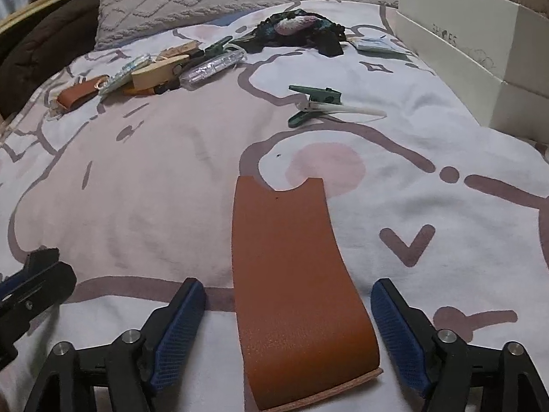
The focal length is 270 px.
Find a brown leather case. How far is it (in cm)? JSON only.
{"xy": [307, 335], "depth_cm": 7.8}
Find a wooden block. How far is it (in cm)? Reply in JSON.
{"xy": [158, 71], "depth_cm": 26.4}
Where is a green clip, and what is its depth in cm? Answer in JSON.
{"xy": [316, 95], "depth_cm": 18.6}
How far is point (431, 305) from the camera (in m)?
0.092
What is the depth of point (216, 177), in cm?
15.0
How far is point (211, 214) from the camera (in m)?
0.132
